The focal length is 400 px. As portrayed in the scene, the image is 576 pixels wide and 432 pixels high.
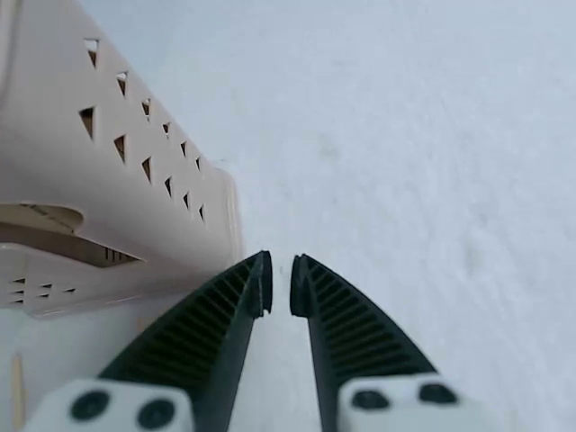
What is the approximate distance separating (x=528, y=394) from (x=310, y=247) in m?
0.126

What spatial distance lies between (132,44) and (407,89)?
0.760ft

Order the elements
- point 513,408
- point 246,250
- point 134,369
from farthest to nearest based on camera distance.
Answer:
point 246,250 > point 513,408 > point 134,369

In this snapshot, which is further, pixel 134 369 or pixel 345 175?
pixel 345 175

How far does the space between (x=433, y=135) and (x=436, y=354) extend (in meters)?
0.123

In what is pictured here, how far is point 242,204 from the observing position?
25.5 cm

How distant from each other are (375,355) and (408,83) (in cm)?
21.2

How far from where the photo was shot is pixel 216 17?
0.327m

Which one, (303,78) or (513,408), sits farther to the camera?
(303,78)

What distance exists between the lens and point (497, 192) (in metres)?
0.219

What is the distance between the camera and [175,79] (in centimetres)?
31.3

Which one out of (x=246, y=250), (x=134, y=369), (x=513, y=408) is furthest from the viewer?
(x=246, y=250)

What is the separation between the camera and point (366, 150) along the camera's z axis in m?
0.248

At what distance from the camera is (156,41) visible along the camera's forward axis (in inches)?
13.15

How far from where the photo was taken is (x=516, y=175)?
0.220 m

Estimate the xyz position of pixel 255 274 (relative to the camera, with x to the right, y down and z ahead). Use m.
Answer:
(-0.013, 0.018, 0.126)

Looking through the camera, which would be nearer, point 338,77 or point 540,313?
point 540,313

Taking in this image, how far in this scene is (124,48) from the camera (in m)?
0.341

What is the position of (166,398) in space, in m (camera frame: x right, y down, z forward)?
(-0.023, 0.032, 0.073)

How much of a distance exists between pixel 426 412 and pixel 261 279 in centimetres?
7.0

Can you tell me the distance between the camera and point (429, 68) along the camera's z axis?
0.259m

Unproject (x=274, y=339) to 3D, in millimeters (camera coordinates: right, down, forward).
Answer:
(-12, 66, 218)

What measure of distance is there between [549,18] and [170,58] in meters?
0.267
